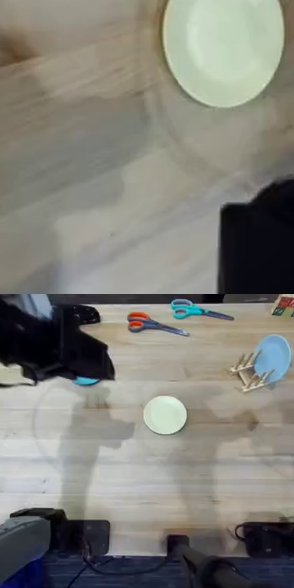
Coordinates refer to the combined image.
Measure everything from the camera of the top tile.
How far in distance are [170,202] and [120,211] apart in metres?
0.04

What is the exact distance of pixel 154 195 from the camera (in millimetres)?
401

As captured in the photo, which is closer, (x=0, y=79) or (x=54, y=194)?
(x=0, y=79)

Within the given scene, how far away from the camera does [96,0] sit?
14.08 inches

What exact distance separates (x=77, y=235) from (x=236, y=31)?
0.658 feet

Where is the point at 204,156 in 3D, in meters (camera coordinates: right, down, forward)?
(0.047, 0.007, 0.416)

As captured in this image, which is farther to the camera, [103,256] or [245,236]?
[103,256]

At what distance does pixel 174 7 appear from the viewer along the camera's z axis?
38.2 centimetres

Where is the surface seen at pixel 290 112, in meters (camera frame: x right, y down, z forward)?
(0.129, -0.031, 0.452)

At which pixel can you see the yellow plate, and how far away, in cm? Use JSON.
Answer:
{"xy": [225, 31], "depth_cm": 40.5}

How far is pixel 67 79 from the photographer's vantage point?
0.36 meters

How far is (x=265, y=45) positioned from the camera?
1.382 ft

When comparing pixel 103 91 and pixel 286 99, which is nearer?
pixel 103 91

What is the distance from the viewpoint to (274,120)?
44.6 centimetres

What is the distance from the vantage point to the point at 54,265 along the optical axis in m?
0.37

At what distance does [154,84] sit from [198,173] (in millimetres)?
83

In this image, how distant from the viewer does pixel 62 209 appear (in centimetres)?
36.8
